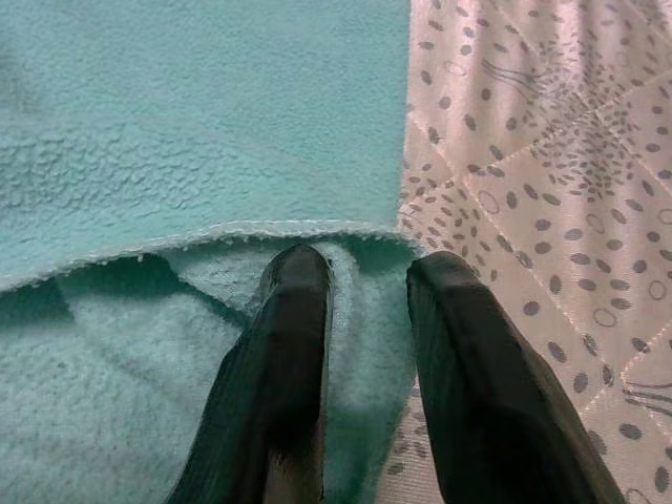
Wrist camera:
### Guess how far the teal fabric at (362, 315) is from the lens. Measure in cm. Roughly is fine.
Approx. 10cm.

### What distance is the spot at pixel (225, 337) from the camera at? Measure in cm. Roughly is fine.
Approx. 10cm.

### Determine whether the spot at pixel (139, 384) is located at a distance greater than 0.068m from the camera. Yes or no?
Yes.

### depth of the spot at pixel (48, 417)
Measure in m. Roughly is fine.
Approx. 0.09m.

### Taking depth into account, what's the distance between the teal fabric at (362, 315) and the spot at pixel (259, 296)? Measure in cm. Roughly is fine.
Approx. 3cm.

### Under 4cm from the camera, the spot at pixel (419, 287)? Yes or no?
No.

